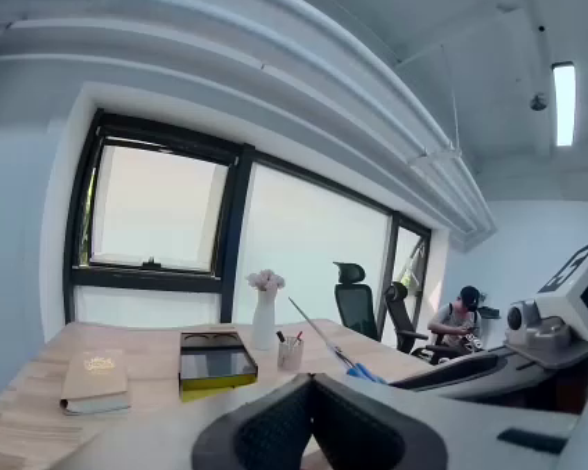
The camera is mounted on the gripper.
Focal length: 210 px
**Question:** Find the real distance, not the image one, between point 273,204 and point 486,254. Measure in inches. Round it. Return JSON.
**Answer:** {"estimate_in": 131}

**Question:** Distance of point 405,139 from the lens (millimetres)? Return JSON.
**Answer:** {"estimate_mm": 1299}

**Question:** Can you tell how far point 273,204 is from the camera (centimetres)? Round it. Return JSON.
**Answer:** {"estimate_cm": 151}

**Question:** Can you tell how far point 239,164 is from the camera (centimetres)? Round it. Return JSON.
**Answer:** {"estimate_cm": 131}

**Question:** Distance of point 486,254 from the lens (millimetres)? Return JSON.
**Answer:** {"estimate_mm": 2542}

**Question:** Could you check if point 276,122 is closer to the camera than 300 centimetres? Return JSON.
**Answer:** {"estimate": true}

